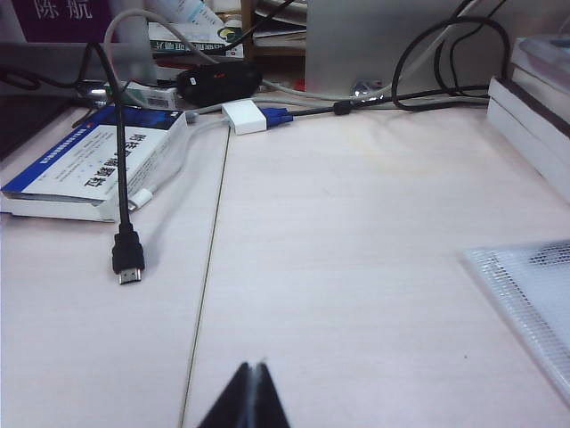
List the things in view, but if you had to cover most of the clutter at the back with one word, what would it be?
Cables

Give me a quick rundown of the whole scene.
It's a pale desk with a mostly clear middle and clutter around the edges. Black and white cables run along the back, and one hangs down over a blue-and-white box on the left. A mesh-textured item sits at the right edge, and a dark gripper tip pokes in at the bottom.

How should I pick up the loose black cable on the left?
Grip it by the plug housing rather than the metal tip, and lift slowly so it doesn't snag the other cables.

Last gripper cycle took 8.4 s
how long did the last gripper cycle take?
8.4 s

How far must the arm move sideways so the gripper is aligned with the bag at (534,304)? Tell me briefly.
Should be 16.7cm to the right.

